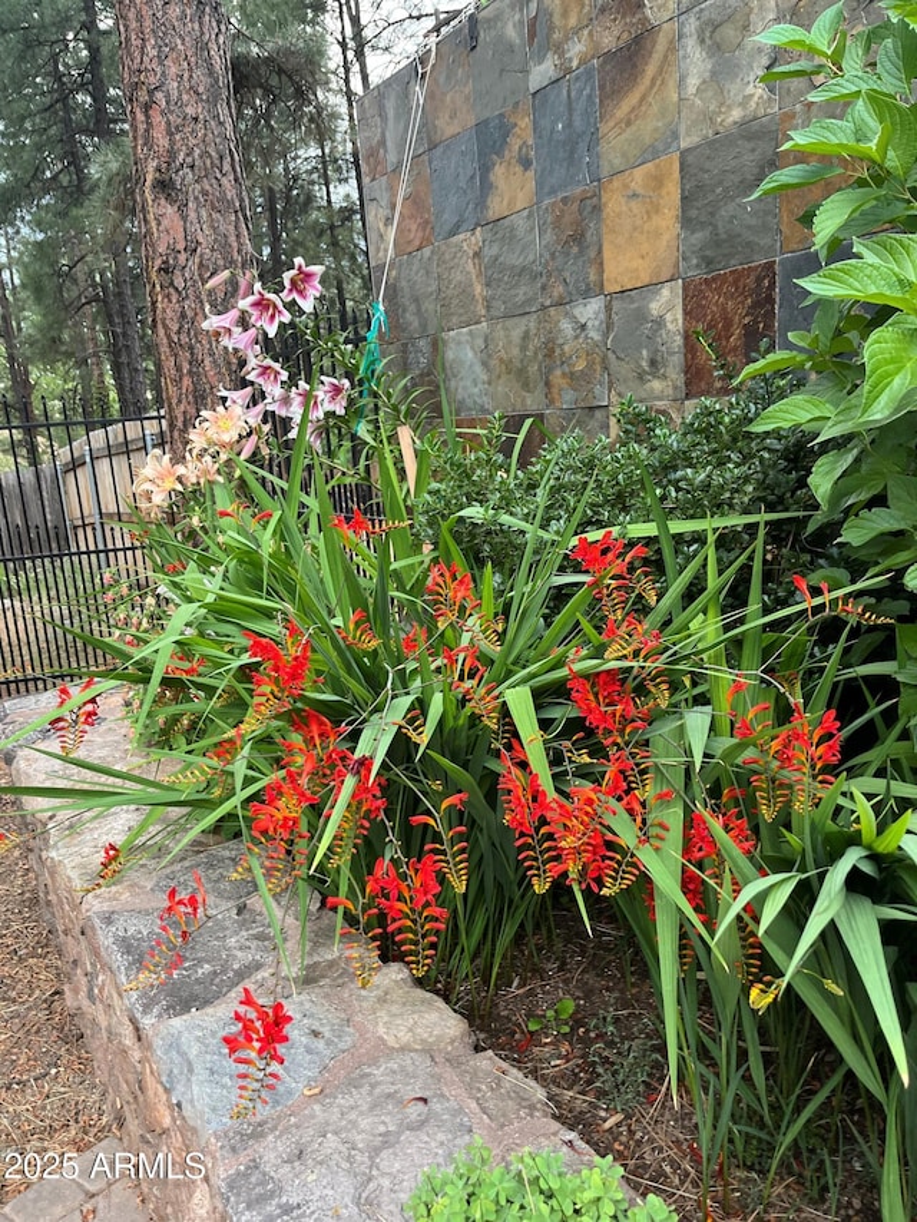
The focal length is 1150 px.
Measured along its longest side, the slate wall tile at x=728, y=199 is about 0.3 meters.
Looking at the gray stone tile at x=214, y=1067 and the green leaf at x=873, y=969, the one further back is the gray stone tile.
The slate wall tile at x=728, y=199 is at a depth of 2.6 meters.
Based on the photo, the length of the green plastic tie is estimated at 0.3 meters.
The camera is separated from the green plastic tie by 2.6 meters.
